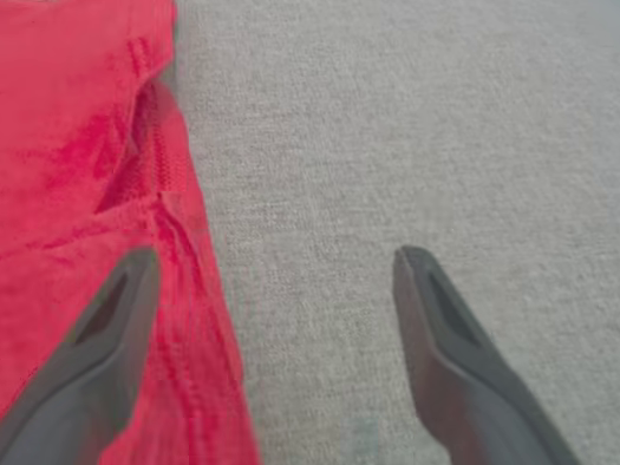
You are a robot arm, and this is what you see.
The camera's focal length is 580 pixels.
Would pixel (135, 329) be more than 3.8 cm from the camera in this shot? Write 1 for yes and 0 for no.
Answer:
1
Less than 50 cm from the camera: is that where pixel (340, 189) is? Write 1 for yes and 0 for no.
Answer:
1
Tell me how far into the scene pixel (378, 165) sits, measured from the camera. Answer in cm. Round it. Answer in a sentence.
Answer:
From where the picture was taken, pixel (378, 165) is about 20 cm away.
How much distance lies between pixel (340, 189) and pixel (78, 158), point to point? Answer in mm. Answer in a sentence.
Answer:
Pixel (78, 158) lies at a distance from pixel (340, 189) of about 84 mm.
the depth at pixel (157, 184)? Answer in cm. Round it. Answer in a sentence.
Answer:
The range from the camera to pixel (157, 184) is 18 cm.
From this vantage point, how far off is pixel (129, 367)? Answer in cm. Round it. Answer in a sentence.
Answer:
Pixel (129, 367) lies at roughly 9 cm from the camera.
